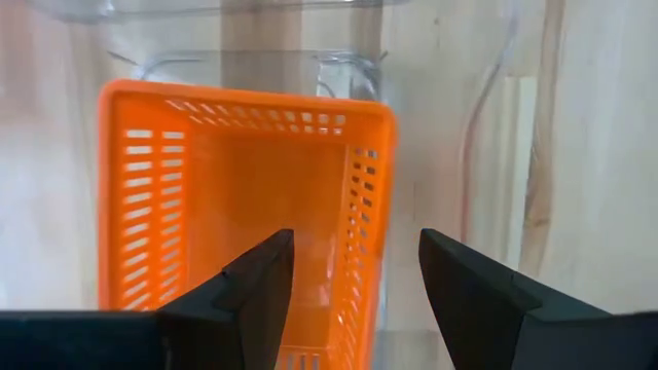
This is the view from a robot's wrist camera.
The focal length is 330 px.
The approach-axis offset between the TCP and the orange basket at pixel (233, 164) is 85 millimetres.
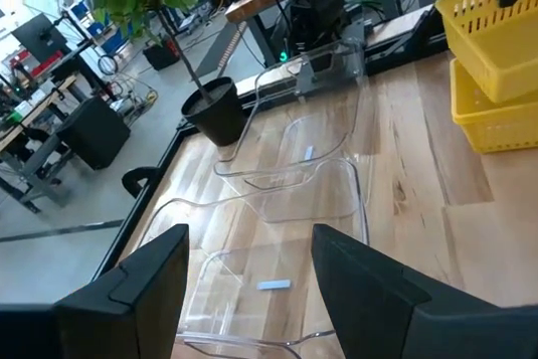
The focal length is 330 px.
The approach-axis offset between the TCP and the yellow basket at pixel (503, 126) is 229 millimetres.
